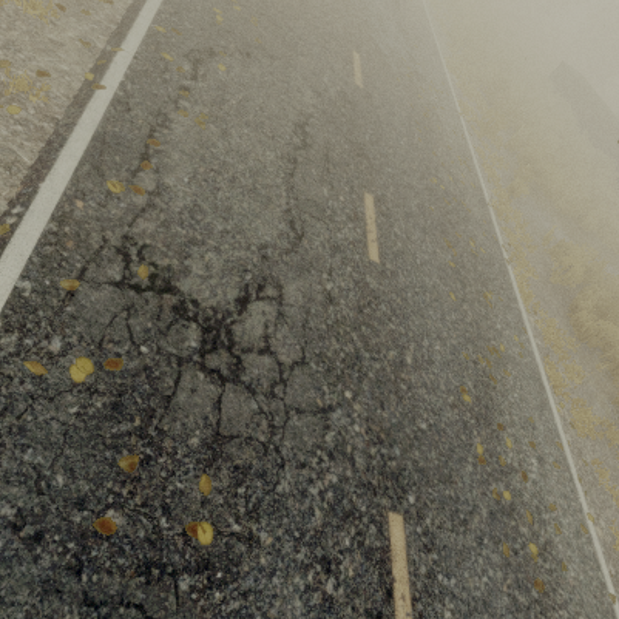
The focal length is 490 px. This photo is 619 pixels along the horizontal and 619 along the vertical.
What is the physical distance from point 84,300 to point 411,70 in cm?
1151

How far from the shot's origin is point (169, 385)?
3.98 m

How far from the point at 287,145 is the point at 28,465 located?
5.51 m

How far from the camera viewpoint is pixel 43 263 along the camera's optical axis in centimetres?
412

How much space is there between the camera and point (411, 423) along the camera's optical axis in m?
5.25

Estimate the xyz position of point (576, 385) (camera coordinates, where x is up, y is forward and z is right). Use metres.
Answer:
(-1.43, 8.86, 4.90)

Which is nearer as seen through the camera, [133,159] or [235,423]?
[235,423]

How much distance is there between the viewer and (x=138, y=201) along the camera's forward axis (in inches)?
200

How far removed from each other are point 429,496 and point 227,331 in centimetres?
259

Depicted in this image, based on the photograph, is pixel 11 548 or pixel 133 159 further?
pixel 133 159

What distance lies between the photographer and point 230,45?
819 cm

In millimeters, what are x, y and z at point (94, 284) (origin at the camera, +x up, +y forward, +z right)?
(173, 4227, -1791)

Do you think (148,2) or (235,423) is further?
(148,2)

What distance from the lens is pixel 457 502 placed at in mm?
4933

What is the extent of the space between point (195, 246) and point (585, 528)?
599cm

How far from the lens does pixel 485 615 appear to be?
167 inches

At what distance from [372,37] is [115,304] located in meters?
10.9

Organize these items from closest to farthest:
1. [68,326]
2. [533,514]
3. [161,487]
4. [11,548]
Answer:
1. [11,548]
2. [161,487]
3. [68,326]
4. [533,514]

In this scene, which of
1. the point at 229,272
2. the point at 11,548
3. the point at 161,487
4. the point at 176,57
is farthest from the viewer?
the point at 176,57

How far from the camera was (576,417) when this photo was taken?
804 cm

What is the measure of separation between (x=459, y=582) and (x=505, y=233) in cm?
850

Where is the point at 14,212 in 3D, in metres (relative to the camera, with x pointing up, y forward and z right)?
(0.78, 4.34, -2.47)

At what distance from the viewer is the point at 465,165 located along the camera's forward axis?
11552 millimetres
